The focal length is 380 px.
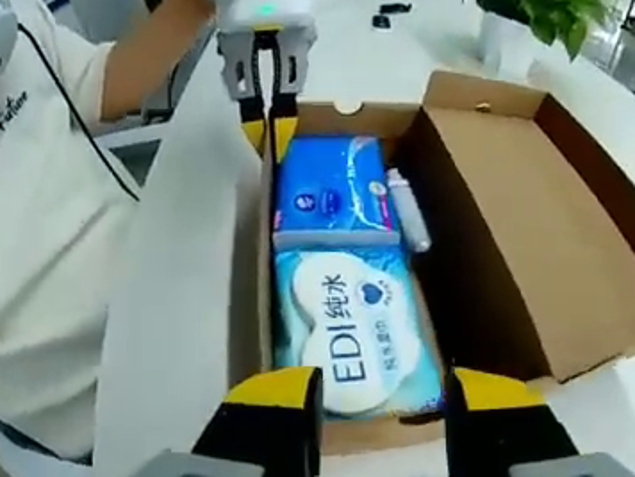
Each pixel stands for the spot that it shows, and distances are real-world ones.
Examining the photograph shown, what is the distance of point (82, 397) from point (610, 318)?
447 mm

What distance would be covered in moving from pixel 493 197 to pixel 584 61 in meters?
1.132

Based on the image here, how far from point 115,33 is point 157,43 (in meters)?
1.168

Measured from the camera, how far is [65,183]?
30.5 cm

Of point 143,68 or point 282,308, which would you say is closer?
point 282,308

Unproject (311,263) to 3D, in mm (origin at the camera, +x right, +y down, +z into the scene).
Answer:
(-4, 17, 255)

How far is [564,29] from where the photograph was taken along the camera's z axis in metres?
0.552

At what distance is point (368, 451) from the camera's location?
0.217 meters

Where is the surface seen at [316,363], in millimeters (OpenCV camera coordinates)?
(-2, 71, 206)

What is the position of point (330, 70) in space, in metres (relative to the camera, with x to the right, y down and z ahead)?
(0.018, -0.298, 0.623)

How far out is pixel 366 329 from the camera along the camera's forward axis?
222 mm

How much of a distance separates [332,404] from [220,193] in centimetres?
26.6

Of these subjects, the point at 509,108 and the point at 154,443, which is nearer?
the point at 154,443

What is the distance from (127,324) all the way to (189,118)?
12.53 inches

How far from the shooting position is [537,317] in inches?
7.62

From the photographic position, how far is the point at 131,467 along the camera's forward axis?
0.671 ft

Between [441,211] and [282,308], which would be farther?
[441,211]

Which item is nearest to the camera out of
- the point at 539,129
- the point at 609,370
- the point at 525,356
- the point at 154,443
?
the point at 525,356

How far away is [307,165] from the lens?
33.4cm

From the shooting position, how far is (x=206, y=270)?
0.323 metres

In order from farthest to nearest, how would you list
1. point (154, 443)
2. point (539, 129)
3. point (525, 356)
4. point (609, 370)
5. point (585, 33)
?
point (585, 33) > point (539, 129) > point (609, 370) > point (154, 443) > point (525, 356)

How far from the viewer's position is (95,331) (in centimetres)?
28.9

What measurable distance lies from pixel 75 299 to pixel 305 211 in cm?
22.3
